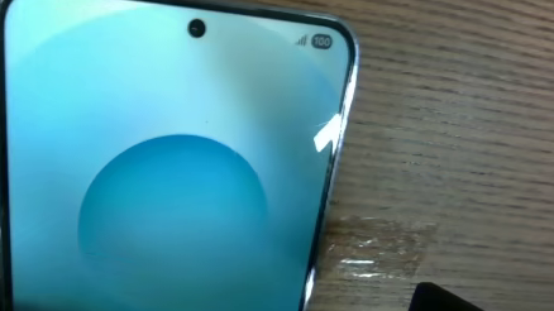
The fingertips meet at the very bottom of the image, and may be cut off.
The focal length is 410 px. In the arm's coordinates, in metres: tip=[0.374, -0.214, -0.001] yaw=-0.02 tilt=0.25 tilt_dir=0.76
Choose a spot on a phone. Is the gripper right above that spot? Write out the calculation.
Phone: at (173, 94)
Where the gripper would land: (214, 303)
Error right in the picture ≈ -0.008 m
Error up in the picture ≈ 0.049 m
Picture right, in the arm's axes = (cos(yaw), sin(yaw)) = (cos(-0.02), sin(-0.02)) = (1.000, -0.020)
Picture up, in the arm's axes = (-sin(yaw), cos(yaw)) = (0.020, 1.000)
Move = error right × picture right + error up × picture up = -0.008 × (1.000, -0.020) + 0.049 × (0.020, 1.000) = (-0.007, 0.049) m
New position = tip + move = (0.374, -0.214) + (-0.007, 0.049) = (0.367, -0.165) m
Distance to move = √((-0.007)² + 0.049²) = 0.049 m
Lined up (within 0.02 m)? 0.049 ≥ 0.02, so no
